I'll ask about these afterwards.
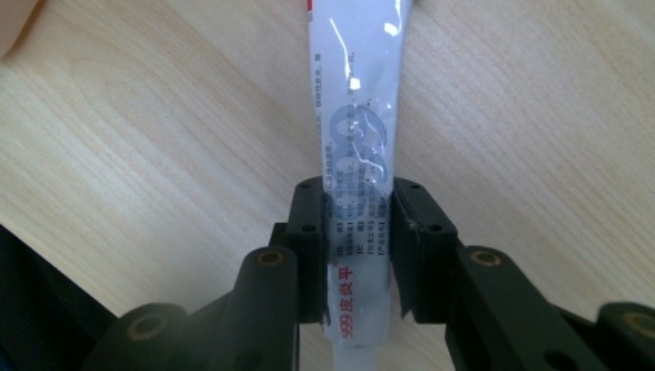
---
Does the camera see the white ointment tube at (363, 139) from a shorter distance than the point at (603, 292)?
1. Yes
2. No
1
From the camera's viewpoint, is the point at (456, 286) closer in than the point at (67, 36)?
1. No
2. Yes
2
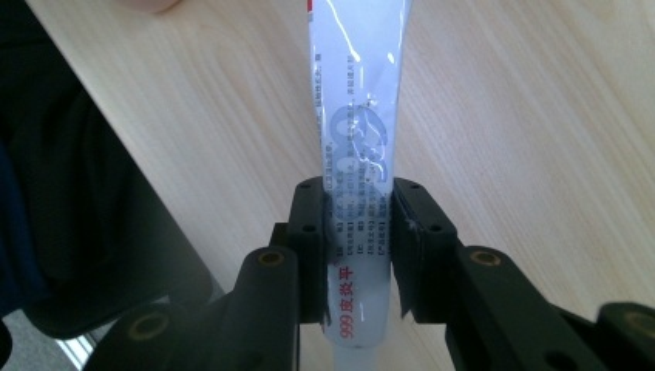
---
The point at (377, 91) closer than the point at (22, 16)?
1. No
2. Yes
2
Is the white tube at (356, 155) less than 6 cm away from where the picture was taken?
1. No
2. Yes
1
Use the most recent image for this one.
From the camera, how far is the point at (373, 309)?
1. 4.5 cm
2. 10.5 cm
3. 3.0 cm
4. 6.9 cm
2
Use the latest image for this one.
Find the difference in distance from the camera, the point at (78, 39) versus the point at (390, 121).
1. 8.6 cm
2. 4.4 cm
1
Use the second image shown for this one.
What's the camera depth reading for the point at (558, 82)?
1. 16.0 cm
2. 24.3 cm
1
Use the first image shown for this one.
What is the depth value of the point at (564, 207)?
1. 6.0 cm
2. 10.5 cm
2
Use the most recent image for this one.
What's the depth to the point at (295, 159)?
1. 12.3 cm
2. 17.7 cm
2
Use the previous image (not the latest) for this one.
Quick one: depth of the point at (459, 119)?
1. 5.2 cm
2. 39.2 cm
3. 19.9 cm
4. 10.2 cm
4
